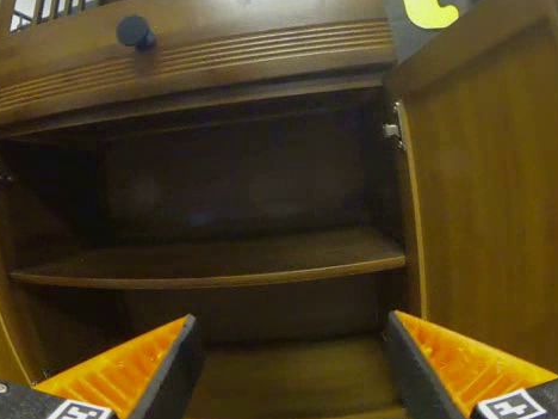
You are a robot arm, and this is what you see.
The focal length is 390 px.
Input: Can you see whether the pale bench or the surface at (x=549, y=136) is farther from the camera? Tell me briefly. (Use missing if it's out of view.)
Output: missing
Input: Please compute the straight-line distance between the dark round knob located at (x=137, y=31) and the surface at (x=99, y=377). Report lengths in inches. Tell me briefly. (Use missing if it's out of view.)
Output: Roughly 14.1 inches.
